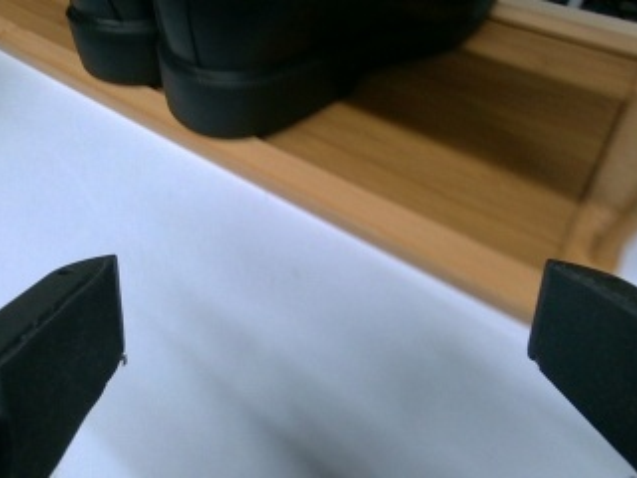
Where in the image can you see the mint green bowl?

Mint green bowl not found

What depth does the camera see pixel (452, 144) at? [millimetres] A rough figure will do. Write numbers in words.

Two hundred thirty millimetres

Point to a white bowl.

Not in the image

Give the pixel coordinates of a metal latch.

No metal latch visible

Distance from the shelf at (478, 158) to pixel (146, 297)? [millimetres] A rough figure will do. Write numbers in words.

One hundred seventy-three millimetres

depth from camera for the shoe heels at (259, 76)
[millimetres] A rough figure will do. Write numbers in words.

Two hundred three millimetres

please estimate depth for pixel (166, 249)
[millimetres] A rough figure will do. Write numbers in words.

One hundred ninety-one millimetres

